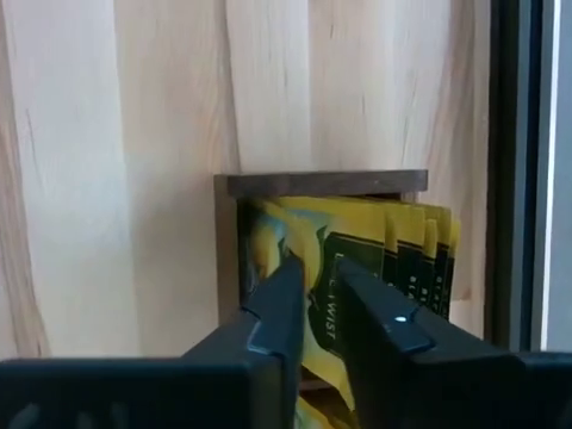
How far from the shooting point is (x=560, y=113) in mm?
206

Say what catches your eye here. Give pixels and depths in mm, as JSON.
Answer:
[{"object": "yellow tea sachets", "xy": [385, 255], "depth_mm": 107}]

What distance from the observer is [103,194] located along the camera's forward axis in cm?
17.6

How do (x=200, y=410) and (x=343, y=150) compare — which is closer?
(x=200, y=410)

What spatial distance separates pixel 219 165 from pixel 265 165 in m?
0.02

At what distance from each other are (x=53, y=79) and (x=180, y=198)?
0.07m

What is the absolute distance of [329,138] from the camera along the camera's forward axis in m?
0.19

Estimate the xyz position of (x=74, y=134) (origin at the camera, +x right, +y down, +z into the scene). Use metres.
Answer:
(-0.094, -0.036, 0.171)

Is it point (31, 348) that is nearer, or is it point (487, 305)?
point (31, 348)

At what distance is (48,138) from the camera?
0.17 m

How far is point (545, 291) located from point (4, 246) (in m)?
0.27

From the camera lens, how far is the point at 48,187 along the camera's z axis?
0.564ft

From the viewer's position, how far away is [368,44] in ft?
0.62

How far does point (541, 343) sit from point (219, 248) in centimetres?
17.9

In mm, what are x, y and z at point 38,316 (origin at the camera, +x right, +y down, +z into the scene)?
(-113, 47, 177)

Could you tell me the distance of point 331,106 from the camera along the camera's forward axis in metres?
0.19

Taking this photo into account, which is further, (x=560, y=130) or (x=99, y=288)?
(x=560, y=130)

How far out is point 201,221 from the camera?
185 millimetres
